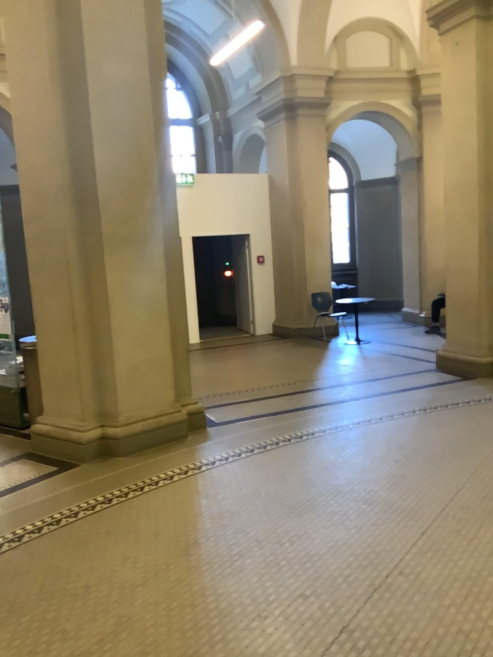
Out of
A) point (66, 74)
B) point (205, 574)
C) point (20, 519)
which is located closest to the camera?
point (205, 574)

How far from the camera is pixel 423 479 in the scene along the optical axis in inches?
149

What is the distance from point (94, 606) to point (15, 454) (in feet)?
8.26

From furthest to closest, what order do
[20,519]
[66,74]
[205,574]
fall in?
[66,74] > [20,519] > [205,574]

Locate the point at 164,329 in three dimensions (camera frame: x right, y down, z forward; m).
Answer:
(-0.71, 0.01, 4.97)

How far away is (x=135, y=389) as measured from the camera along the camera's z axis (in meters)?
4.81

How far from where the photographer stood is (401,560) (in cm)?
283

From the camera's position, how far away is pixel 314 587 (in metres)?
2.66

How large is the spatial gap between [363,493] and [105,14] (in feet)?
13.3

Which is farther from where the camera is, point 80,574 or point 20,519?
point 20,519

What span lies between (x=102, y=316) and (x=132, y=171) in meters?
1.20

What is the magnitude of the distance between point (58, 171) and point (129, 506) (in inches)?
104

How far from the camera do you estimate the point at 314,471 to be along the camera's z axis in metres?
4.06

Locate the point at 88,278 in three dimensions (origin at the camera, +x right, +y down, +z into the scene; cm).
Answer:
(-128, -41, 464)

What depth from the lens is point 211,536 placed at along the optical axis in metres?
3.21

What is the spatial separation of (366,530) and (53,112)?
379cm

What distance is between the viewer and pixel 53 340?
4.78 m

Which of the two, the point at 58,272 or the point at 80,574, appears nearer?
the point at 80,574

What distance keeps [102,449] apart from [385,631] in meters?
2.92

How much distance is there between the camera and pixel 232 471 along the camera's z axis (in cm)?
416

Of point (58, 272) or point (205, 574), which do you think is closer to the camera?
point (205, 574)

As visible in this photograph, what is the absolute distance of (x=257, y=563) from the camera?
290 cm

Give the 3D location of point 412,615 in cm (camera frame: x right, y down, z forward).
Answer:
(70, 120, 243)
